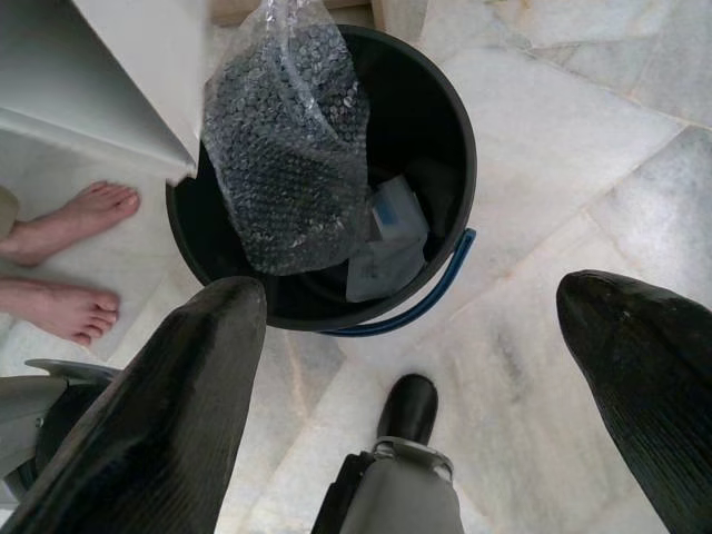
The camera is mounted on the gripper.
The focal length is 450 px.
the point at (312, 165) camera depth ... 19.2 inches
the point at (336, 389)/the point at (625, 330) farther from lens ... the point at (336, 389)
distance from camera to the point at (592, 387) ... 3.5 inches
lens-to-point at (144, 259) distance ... 28.5 inches
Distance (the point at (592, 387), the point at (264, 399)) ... 24.3 inches
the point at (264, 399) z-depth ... 25.8 inches
